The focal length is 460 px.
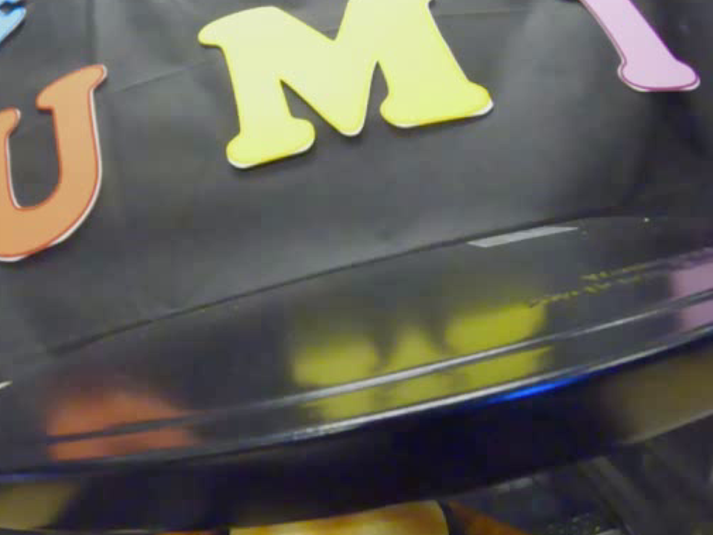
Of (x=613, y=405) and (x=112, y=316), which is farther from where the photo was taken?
(x=112, y=316)

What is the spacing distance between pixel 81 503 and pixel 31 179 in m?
0.65

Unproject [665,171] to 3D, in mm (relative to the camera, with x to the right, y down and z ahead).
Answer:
(439, -178, 522)

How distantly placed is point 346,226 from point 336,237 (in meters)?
0.02

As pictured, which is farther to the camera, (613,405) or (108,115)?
(108,115)

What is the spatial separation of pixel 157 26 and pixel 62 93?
18.5 centimetres

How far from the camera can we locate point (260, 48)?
1.833 feet

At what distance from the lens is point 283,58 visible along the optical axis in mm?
556

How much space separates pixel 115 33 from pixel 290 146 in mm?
397

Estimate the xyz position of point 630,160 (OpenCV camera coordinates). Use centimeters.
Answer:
(37.3, -18.4, 52.3)

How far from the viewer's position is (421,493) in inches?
2.83

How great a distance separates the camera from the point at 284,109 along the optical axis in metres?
0.55

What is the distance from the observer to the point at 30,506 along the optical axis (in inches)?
2.83

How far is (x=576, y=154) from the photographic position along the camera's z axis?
52.6 cm

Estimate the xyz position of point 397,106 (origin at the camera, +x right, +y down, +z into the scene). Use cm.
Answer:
(5.3, -23.6, 54.3)

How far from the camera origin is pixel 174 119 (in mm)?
543

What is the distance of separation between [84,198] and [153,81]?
213 millimetres

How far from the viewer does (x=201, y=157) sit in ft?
1.77

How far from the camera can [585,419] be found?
2.64 inches

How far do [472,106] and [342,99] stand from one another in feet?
0.54

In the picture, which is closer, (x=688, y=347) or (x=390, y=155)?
(x=688, y=347)
